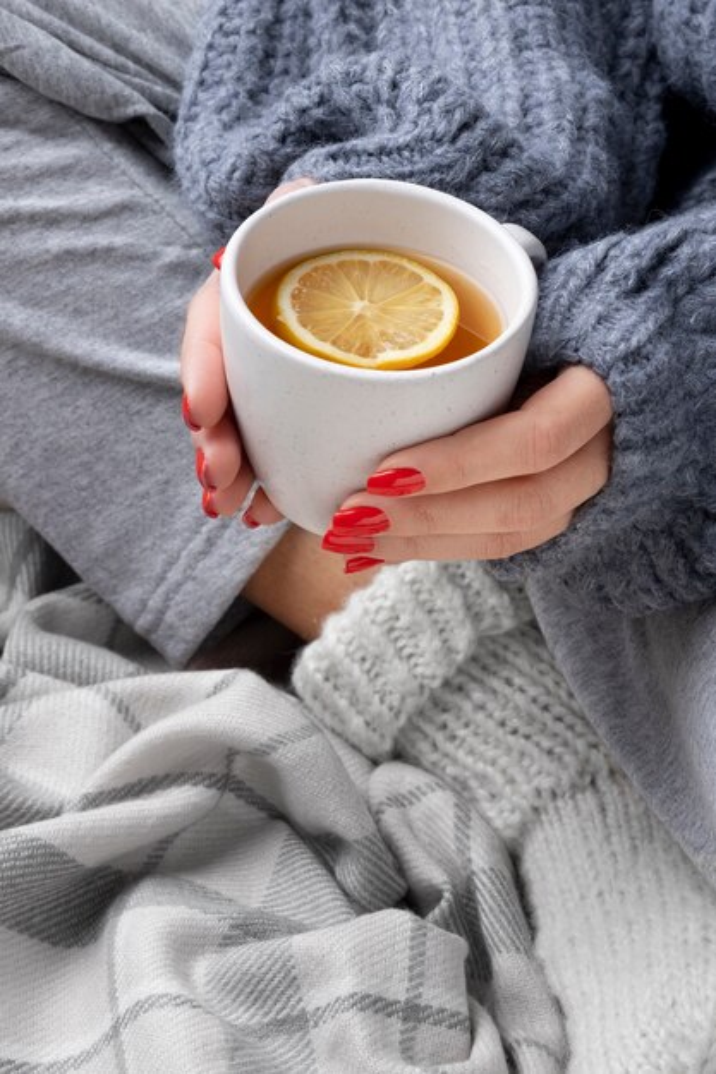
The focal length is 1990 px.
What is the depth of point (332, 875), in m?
0.78
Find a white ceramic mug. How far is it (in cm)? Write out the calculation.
Location: (349, 402)
Opposite edges: (260, 481), (466, 203)
Size in pixels = sqrt((466 - 260)**2 + (481 - 203)**2) = 346 px
Actual size ~ 10.3 cm
Depth = focal length * actual size / size in pixels = 1990 * 10.3 / 346 = 59.2 cm
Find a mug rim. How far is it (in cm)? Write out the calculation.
Location: (375, 186)
Opposite edges: (220, 271), (536, 285)
Size in pixels = sqrt((536 - 220)**2 + (285 - 271)**2) = 316 px
Actual size ~ 9.3 cm
Depth = focal length * actual size / size in pixels = 1990 * 9.3 / 316 = 58.6 cm
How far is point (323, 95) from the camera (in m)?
0.74
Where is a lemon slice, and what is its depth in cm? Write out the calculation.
Location: (366, 309)
Opposite edges: (277, 299), (457, 319)
Size in pixels = sqrt((457 - 277)**2 + (319 - 299)**2) = 181 px
Actual size ~ 5.5 cm
Depth = focal length * actual size / size in pixels = 1990 * 5.5 / 181 = 60.5 cm
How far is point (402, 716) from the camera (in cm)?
81.2
